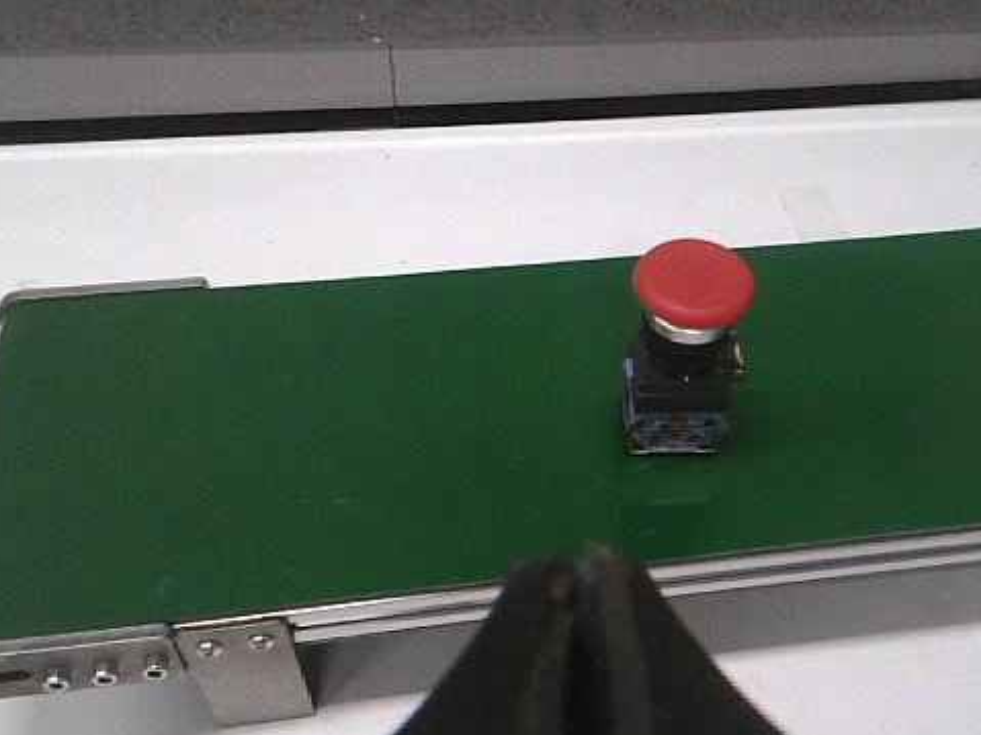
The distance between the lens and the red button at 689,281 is 322mm.
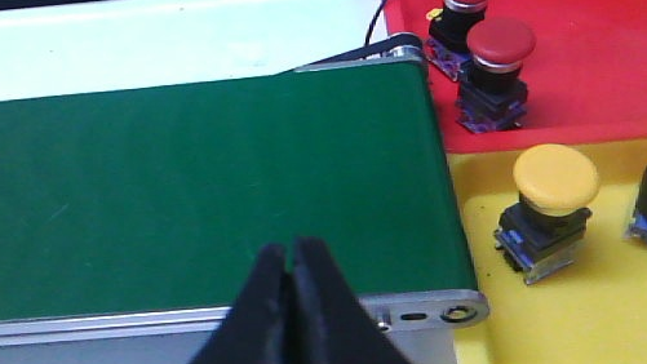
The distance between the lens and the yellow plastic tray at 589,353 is 311mm.
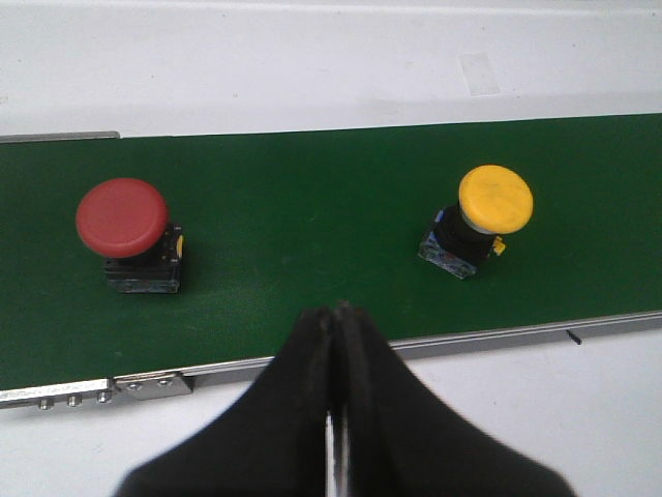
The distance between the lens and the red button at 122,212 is 241mm.
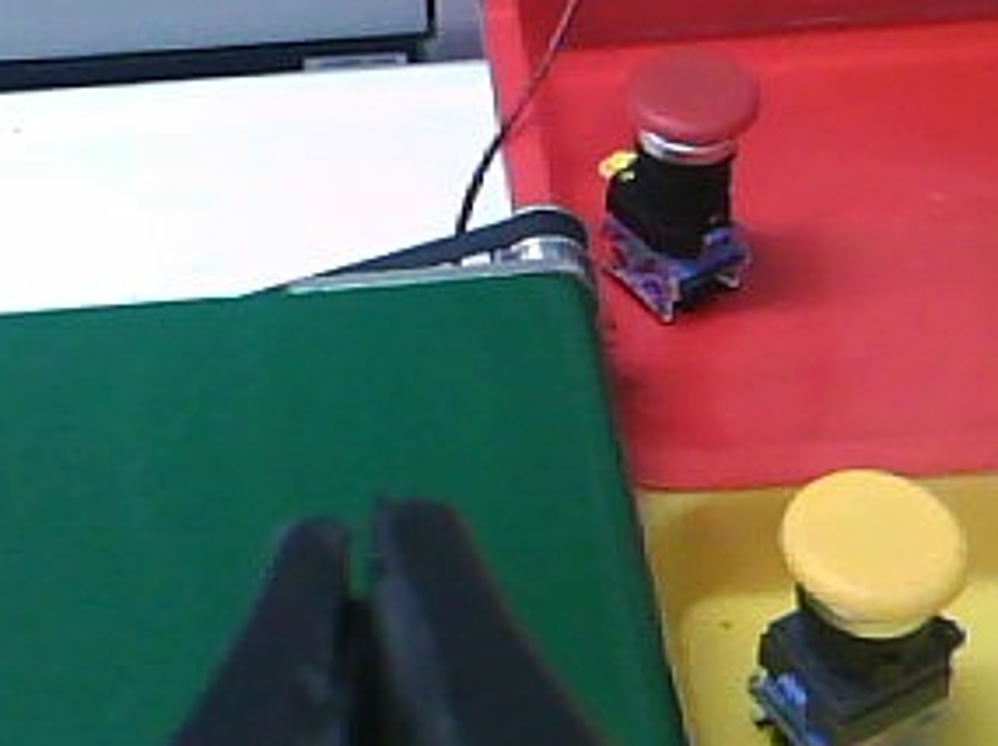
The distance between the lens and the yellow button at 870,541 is 361mm.
